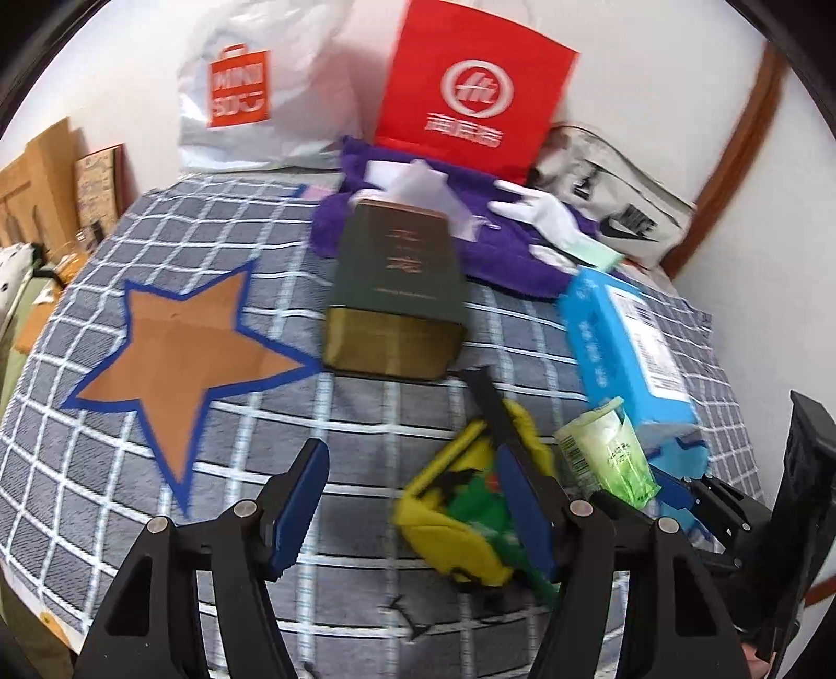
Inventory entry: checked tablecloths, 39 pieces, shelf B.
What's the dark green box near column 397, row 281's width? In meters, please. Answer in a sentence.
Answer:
The real width of the dark green box near column 397, row 281 is roughly 0.074 m.
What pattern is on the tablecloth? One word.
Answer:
Checked
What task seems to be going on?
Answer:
A gripper seems to be picking up or moving a small packet on a cluttered table.
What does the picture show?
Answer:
A robot gripper is over a table with a checked cloth, holding a green and white packet among boxes, bags and a star shape.
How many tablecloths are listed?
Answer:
39 pieces
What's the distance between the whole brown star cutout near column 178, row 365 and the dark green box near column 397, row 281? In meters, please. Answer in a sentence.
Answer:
Measured point to point, the whole brown star cutout near column 178, row 365 and the dark green box near column 397, row 281 are 0.153 m apart.
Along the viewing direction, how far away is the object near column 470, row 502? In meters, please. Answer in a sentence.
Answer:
Measured from the camera, the object near column 470, row 502 is 0.149 m away.
